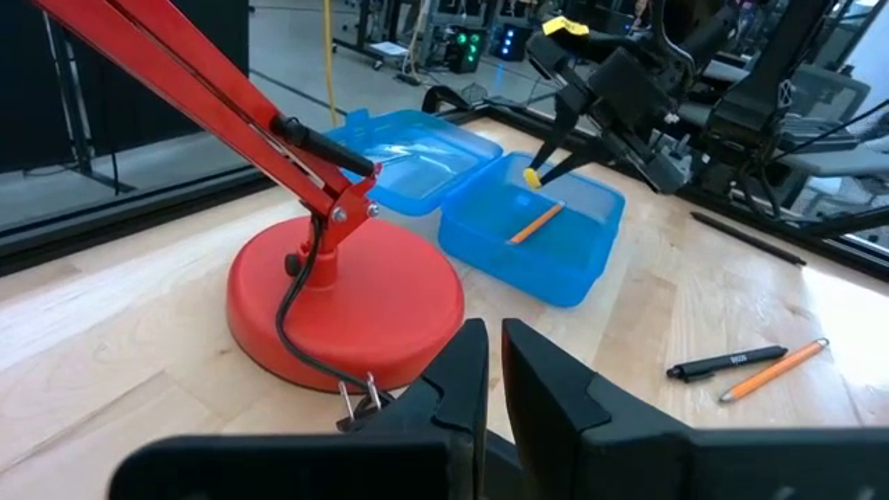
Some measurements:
How far should you strafe to line up with the yellow marker at pixel x=532, y=179?
[1] 7 centimeters to the left
[2] 7 centimeters to the right

[2] 7 centimeters to the right

Need depth of the yellow marker at pixel x=532, y=179 from the camera.
[1] 73 centimeters
[2] 26 centimeters
[3] 44 centimeters
[4] 121 centimeters

[3] 44 centimeters

nearest to the jaws — the black pen at pixel x=692, y=370 or the orange pencil at pixel x=788, y=361?
[1] the orange pencil
[2] the black pen

[2] the black pen

